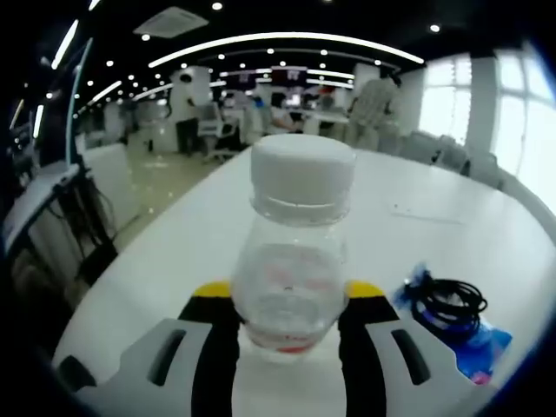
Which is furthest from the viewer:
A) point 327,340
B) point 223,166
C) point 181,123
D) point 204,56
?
point 204,56

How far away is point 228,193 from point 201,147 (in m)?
3.122

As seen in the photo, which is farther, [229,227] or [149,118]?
[149,118]

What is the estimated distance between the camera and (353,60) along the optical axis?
12.907 ft

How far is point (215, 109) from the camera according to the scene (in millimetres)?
2305

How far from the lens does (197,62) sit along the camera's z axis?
371.6cm

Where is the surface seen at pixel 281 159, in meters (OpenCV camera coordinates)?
(-0.001, -0.013, 0.051)

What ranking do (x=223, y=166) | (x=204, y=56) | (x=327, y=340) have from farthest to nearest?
(x=204, y=56), (x=223, y=166), (x=327, y=340)

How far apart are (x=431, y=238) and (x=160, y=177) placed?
10.104 ft

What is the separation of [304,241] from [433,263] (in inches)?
11.95

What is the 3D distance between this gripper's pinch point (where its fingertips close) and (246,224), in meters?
0.188

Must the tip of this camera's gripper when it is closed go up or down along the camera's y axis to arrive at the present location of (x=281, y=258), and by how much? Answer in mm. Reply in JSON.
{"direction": "up", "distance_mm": 31}

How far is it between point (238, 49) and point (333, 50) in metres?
2.534

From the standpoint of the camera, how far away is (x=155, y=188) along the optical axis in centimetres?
207.0

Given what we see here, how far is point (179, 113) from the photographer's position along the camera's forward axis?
264.1cm

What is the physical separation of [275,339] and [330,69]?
19.508ft

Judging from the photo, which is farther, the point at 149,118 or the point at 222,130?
the point at 149,118

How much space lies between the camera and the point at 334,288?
0.070 metres

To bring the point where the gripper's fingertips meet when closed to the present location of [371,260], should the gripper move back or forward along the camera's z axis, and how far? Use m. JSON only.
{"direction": "forward", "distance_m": 0.117}

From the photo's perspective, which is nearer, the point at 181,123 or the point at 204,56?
the point at 181,123

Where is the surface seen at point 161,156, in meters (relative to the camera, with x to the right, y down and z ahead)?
(-2.696, -1.043, 3.266)

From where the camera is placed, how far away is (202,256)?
23.2 centimetres

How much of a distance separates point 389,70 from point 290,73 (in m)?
3.847

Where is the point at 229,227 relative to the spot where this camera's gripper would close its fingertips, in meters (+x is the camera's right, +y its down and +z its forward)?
(-0.088, -0.014, 0.167)

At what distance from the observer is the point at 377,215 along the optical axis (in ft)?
1.131

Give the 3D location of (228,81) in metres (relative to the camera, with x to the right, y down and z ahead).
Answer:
(-1.043, -2.288, 2.756)

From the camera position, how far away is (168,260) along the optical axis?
21.5 cm
